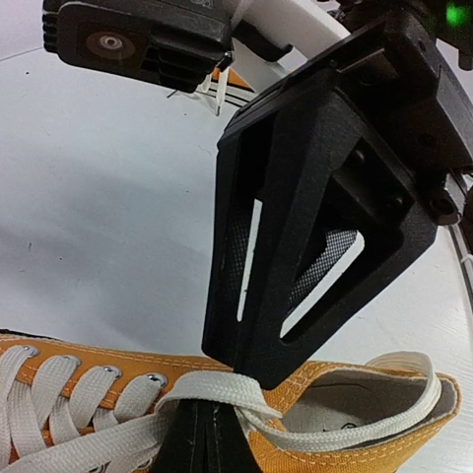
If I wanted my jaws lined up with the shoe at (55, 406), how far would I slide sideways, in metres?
Left 0.052 metres
